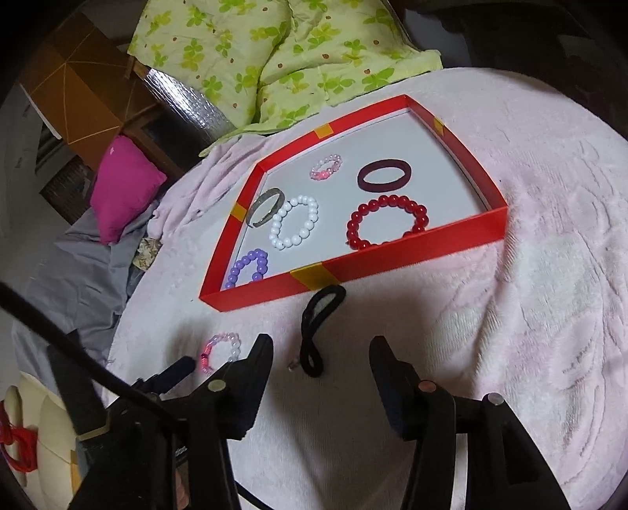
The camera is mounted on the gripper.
Input: If I'm looking through this camera, how far away is pixel (308, 161)? Use a full sentence.
Output: From the viewpoint of this photo, pixel (308, 161) is 316 millimeters away.
Input: depth of pixel (286, 342)
Use a full sentence.
Output: From the lens, pixel (286, 342) is about 176 millimeters away.
Input: Measure how far pixel (221, 360) and pixel (143, 255) are from each other. Use a full sentence.
Output: The distance from pixel (221, 360) to pixel (143, 255) is 643 millimeters.
Input: What's the distance from my viewpoint to pixel (143, 255)? Use a full sentence.
Output: Looking through the camera, pixel (143, 255) is about 619 millimeters away.
Input: Out of pixel (387, 307) and pixel (123, 272), which one is the farther away? Use a full sentence.
Output: Measured from the camera, the farther of pixel (387, 307) and pixel (123, 272) is pixel (123, 272).
Input: Tell me how far it is between pixel (123, 272) and pixel (308, 161). Use a full sentence.
Output: Pixel (308, 161) lies at a distance from pixel (123, 272) of about 695 millimeters.
Input: Is pixel (145, 160) in front of pixel (221, 360), as seen from the camera?
Output: No.
